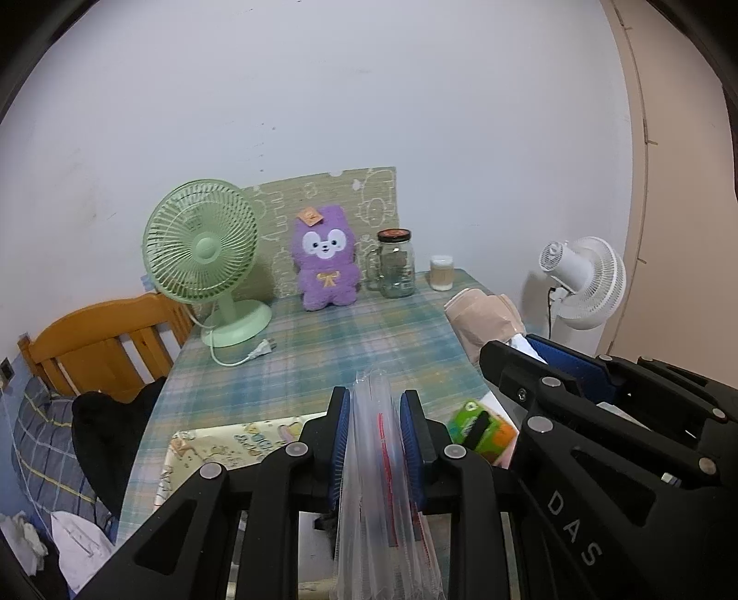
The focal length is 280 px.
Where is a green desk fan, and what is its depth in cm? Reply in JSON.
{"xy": [201, 236], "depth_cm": 37.7}
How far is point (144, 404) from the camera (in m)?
0.642
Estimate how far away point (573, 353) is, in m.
0.102
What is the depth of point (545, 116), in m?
0.562
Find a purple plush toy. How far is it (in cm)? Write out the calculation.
Pixel: (329, 276)
Edges: (295, 262), (353, 252)
Size in the image = √((353 - 295)² + (262 - 252)²) = 59 px
Real size ≈ 12.6 cm
Depth = focal length · real size / size in the image = 280 · 12.6 / 59 = 59.8 cm
